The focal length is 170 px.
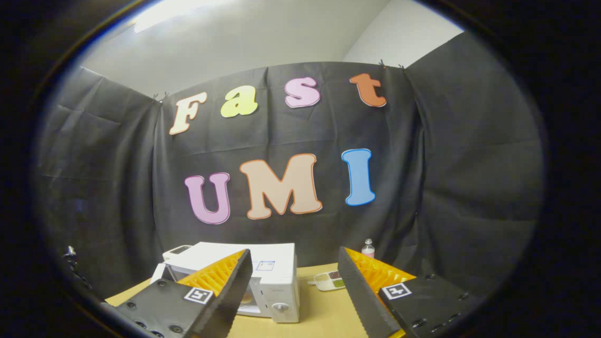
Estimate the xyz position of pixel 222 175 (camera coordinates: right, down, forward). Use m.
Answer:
(-0.401, 0.037, 0.816)

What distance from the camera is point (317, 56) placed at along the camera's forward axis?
2.244 meters

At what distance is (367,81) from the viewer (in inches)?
36.08

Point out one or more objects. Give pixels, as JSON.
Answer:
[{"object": "pale wall", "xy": [408, 35]}]

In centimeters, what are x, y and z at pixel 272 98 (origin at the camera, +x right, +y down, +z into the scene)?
(-15.4, -46.2, 89.4)

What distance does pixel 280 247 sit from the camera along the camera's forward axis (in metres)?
0.534

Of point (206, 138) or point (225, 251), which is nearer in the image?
point (225, 251)

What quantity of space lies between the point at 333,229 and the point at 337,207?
0.439 ft

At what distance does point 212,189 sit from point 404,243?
119.5 cm

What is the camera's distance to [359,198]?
33.01 inches

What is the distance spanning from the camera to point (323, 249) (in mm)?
811

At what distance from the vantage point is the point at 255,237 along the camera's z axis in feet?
2.591

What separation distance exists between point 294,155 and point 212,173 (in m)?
0.452

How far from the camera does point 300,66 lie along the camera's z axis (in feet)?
3.079

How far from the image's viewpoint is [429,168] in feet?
2.622

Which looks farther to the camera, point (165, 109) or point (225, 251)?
point (165, 109)

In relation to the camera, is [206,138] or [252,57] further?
[252,57]

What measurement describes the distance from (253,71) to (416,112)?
1.125 m
